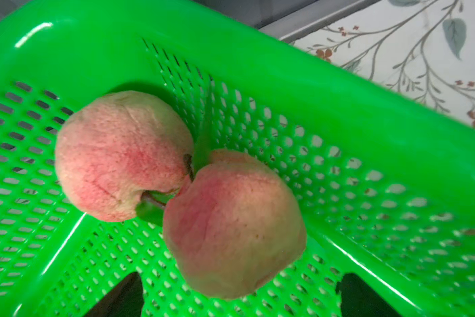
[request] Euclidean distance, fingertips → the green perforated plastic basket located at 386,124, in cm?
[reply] 7.8 cm
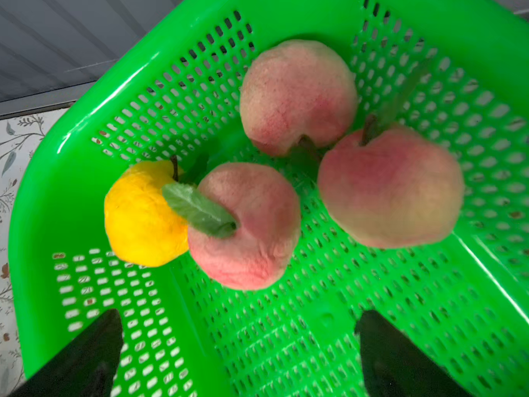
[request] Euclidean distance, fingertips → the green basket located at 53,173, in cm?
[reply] 14.4 cm
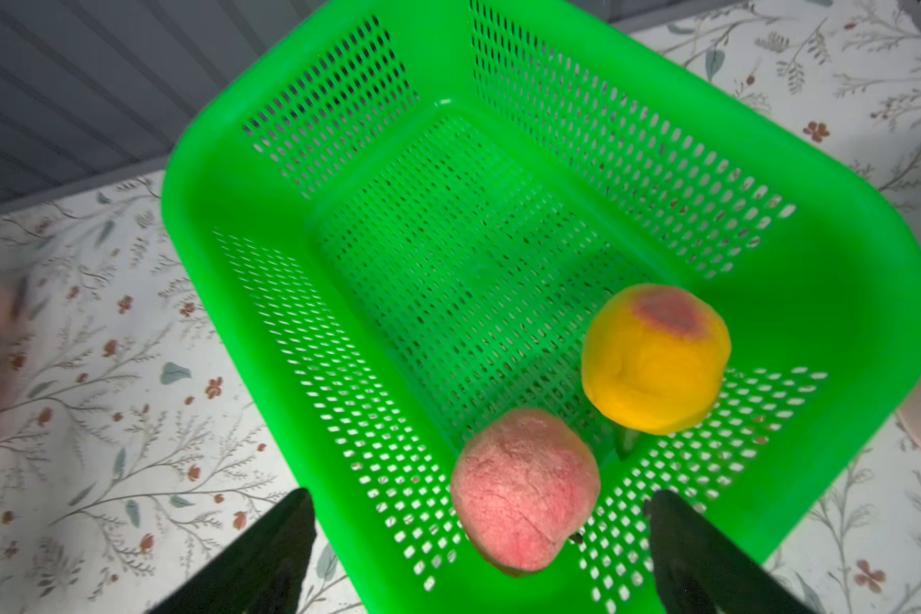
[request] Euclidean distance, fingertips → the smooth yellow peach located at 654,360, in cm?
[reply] 10.9 cm
